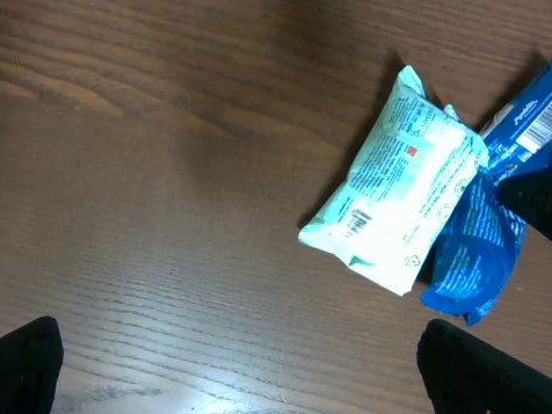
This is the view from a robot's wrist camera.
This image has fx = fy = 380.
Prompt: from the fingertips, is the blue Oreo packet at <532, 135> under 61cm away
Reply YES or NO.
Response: YES

